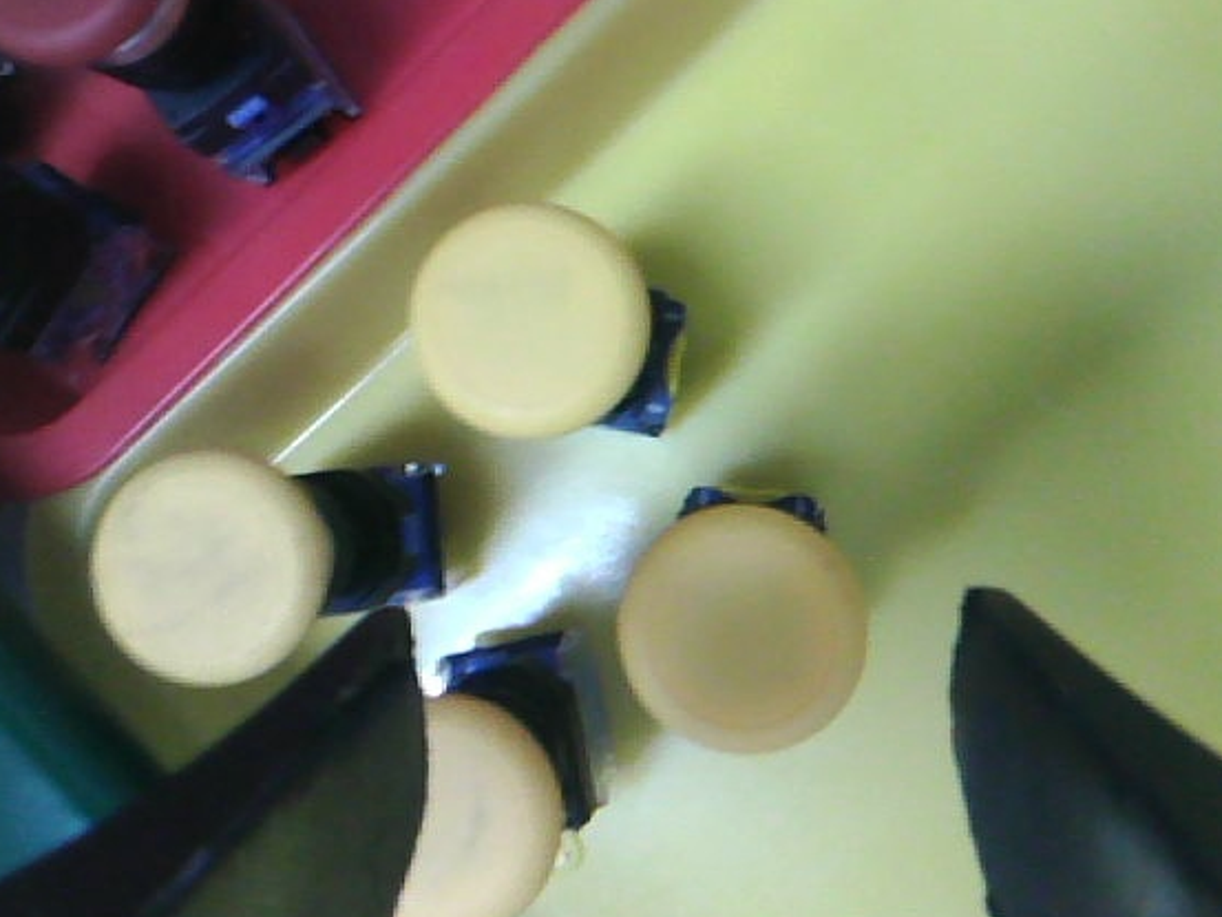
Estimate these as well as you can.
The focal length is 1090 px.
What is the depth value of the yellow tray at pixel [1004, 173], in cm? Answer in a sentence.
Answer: The yellow tray at pixel [1004, 173] lies at roughly 24.0 cm from the camera.
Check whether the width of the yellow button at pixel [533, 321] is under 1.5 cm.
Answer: no
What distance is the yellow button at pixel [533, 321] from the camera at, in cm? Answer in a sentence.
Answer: The estimated depth of the yellow button at pixel [533, 321] from the camera is 17.1 cm.
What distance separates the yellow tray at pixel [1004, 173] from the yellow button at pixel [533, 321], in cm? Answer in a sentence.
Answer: The distance from the yellow tray at pixel [1004, 173] to the yellow button at pixel [533, 321] is 12.3 cm.
